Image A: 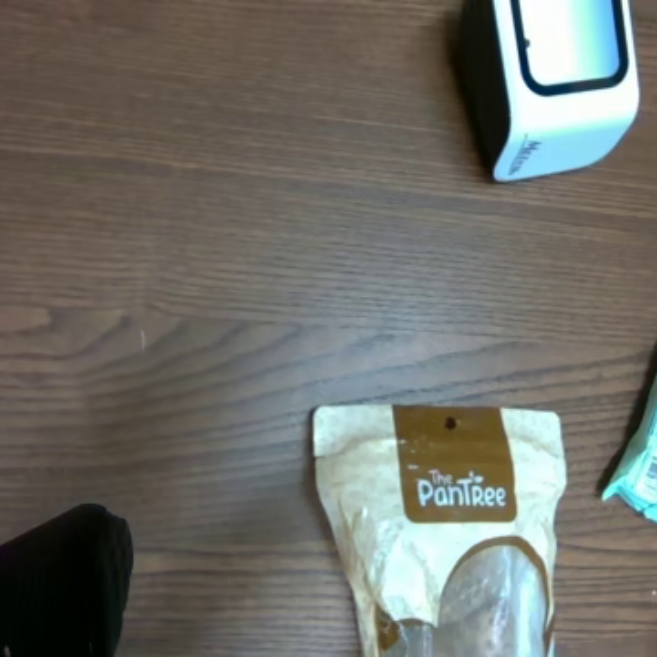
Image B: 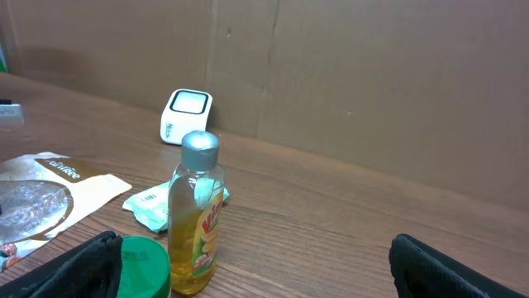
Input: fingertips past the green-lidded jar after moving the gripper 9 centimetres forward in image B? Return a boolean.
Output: true
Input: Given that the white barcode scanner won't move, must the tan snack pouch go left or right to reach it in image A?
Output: right
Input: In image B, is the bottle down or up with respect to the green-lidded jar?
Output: up
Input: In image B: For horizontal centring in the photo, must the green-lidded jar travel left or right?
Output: right
